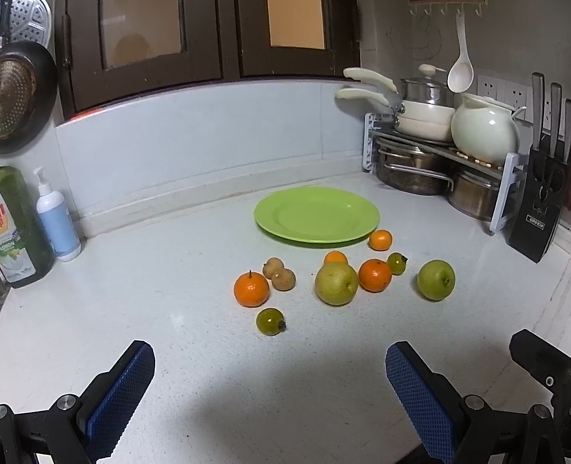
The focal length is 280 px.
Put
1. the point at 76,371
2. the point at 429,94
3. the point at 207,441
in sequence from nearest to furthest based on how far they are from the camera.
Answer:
1. the point at 207,441
2. the point at 76,371
3. the point at 429,94

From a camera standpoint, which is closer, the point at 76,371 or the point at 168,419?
the point at 168,419

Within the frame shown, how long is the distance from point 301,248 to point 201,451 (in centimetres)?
31.2

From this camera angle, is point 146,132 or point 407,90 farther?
point 407,90

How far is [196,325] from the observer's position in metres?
0.291

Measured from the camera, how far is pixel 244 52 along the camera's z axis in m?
0.556

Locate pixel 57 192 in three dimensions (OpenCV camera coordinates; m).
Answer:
(-0.406, -0.086, 0.379)

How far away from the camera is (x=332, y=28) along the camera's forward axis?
2.011 ft

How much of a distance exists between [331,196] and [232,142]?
24.1cm

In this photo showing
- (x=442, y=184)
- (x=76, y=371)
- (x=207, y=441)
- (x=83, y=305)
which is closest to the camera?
(x=207, y=441)

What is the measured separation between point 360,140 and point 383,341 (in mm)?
603

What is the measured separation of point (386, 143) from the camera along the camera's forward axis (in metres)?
0.614

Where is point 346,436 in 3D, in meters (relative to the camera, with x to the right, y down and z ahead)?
(0.052, 0.162, 0.179)

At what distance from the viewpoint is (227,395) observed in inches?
8.52

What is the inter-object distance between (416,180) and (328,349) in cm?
49.4

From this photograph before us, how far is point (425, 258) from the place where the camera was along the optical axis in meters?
0.394

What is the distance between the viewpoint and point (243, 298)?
0.305 m

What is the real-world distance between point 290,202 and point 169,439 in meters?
0.456

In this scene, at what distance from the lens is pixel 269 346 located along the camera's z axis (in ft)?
0.876

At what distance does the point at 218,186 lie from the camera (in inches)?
23.34

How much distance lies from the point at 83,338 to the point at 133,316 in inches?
3.01

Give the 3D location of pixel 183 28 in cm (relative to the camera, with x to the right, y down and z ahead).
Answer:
(-21.4, -46.3, 47.4)

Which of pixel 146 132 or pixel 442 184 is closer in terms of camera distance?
pixel 146 132
